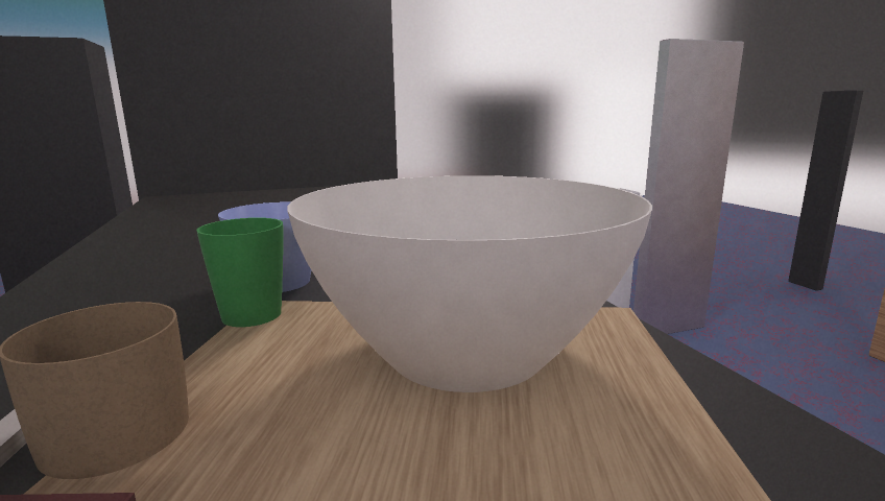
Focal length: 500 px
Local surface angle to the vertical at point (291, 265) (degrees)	13
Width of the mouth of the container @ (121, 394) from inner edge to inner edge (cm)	7.4
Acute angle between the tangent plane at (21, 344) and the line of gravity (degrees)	0
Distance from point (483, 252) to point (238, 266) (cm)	24.6
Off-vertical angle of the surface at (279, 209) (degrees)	12
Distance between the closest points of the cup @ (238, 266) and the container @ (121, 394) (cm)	9.7
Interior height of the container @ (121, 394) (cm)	6.0
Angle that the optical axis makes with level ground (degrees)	16
